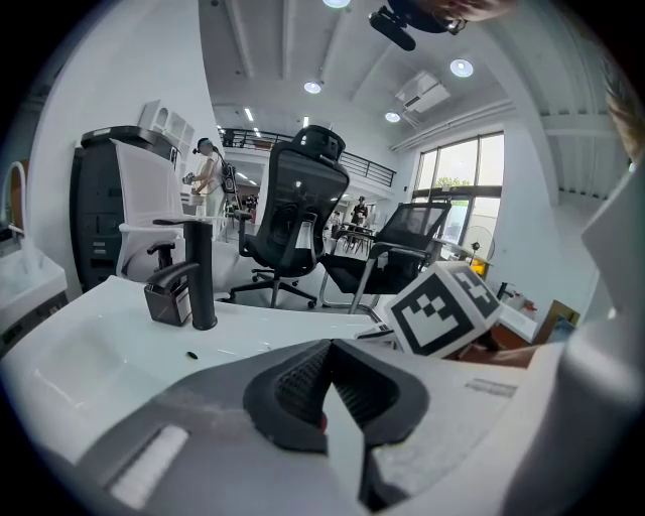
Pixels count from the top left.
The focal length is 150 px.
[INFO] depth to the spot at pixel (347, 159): 486 cm
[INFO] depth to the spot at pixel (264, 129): 420 cm
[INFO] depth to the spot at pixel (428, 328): 10 cm
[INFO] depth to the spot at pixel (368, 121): 419 cm
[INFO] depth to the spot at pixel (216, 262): 53 cm
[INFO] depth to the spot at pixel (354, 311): 69 cm
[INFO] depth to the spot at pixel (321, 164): 71 cm
